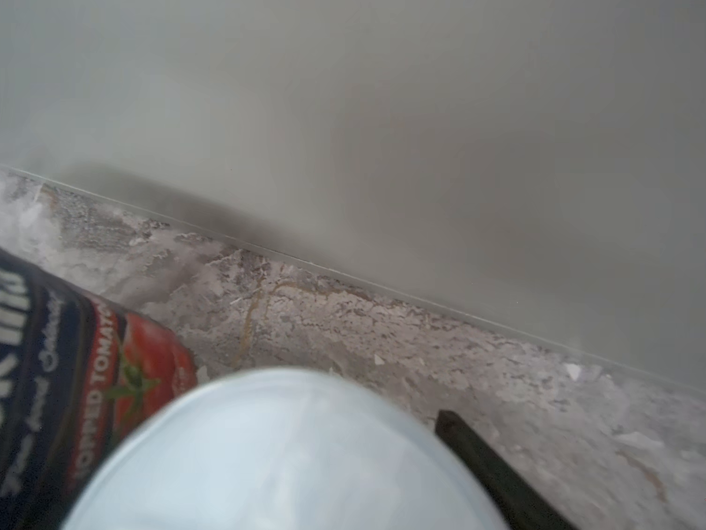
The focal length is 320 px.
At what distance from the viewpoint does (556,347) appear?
14.3cm

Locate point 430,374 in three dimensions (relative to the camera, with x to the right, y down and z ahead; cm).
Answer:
(3.0, 4.2, 14.0)

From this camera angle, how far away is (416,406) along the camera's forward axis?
13.5cm

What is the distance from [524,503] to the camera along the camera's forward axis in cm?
7.0

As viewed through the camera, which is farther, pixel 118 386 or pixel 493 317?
pixel 493 317

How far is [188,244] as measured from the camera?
0.495ft

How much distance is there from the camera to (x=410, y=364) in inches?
5.55

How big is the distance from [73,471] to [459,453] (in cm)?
8.6

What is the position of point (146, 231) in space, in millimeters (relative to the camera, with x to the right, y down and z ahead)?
(-111, -17, 151)

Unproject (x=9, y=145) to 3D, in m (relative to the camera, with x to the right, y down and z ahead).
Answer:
(-0.166, -0.054, 0.121)

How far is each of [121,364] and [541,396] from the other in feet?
0.497

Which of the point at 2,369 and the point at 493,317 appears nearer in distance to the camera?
the point at 2,369

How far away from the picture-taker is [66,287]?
0.065 meters

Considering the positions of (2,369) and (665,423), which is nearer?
(2,369)

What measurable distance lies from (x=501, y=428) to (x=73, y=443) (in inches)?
5.51

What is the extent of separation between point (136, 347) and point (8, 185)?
0.569 feet

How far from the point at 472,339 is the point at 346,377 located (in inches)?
2.20

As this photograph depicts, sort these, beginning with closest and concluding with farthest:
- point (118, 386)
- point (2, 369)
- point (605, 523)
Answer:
point (2, 369) < point (118, 386) < point (605, 523)

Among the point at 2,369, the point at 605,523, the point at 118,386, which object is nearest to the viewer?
the point at 2,369

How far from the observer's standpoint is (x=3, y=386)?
42 millimetres

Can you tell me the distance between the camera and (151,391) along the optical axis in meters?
0.090

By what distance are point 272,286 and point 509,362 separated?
105mm

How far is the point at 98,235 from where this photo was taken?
5.84 inches
